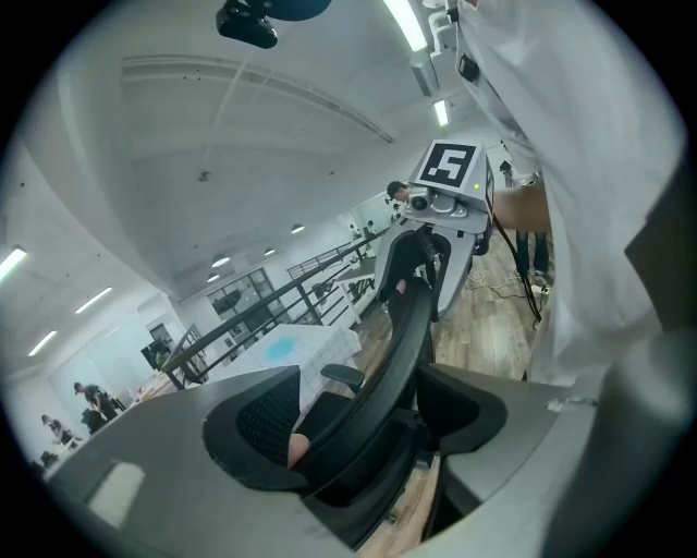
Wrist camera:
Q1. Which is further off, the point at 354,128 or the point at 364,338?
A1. The point at 354,128

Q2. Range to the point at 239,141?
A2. 1.83m

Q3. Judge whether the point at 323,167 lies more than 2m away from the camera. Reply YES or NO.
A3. YES

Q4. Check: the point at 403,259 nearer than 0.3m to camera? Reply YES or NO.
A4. YES

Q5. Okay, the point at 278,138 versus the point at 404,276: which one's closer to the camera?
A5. The point at 404,276

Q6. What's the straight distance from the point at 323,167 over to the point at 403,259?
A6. 4.62m

